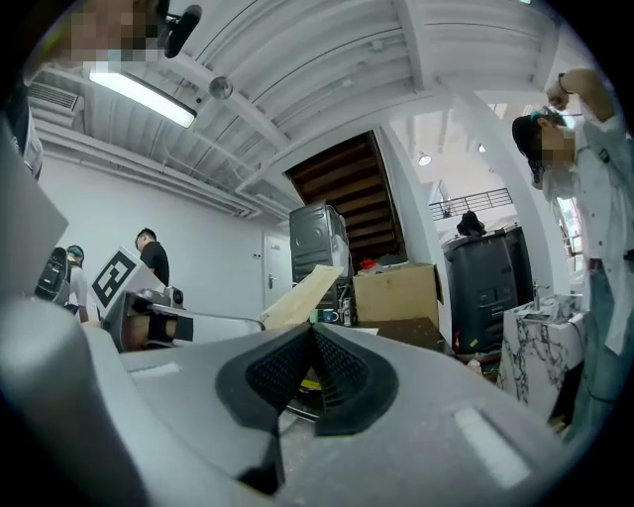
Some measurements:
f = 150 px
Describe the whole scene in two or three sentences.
A gripper with dark, textured fingers fills the foreground of a fisheye view of an indoor workspace. Behind it are a cardboard box, large grey and black cases, and a white panel with a black-and-white square marker. People stand on both sides of the room beneath a ceiling with exposed beams and pipes.
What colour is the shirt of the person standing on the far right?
The shirt is white.
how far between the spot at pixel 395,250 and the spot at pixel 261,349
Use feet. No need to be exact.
~10 feet
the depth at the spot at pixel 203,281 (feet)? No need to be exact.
~7 feet
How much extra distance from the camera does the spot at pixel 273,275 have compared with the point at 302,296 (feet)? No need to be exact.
~10 feet
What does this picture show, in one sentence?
It is a wide-angle view from a gripper in a white, high-ceilinged room with several people, boxes and large dark containers around.
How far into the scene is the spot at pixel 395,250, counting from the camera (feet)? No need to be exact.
~9 feet
